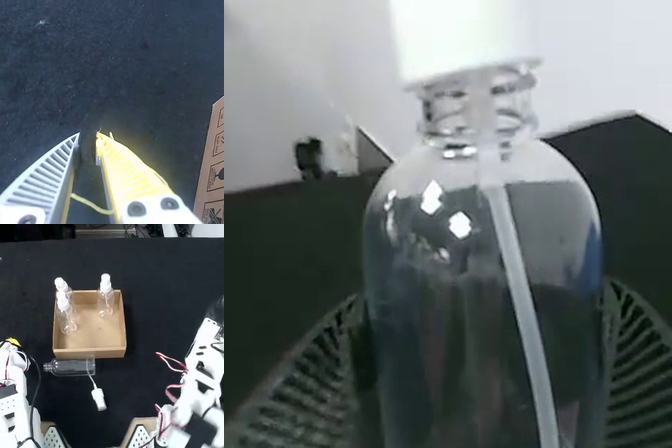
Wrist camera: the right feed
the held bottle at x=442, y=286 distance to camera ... 10.8 cm
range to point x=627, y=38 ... 57.4 cm
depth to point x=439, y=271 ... 10.8 cm
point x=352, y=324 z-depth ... 11.4 cm
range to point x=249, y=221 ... 38.8 cm
